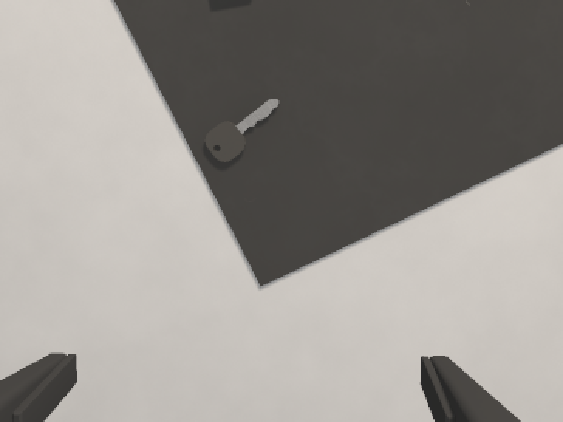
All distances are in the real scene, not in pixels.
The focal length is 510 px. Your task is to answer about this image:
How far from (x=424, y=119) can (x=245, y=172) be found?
11.2 cm

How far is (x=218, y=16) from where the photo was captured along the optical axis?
11.38 inches

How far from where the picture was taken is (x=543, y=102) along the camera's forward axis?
291 millimetres

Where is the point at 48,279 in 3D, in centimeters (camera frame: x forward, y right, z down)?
(33.0, -14.3, 4.0)

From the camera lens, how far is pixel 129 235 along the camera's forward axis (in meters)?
0.322

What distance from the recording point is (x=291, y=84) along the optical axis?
0.970ft

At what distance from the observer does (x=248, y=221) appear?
0.315 metres

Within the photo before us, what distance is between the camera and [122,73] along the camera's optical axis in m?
0.300

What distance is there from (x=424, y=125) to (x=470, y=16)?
6.9 centimetres

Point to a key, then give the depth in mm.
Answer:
(234, 133), 301 mm

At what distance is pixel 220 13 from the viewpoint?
0.289 m

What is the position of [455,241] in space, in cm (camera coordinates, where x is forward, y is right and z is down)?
(31.4, 10.8, 1.8)

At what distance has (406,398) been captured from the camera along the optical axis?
33.7 cm
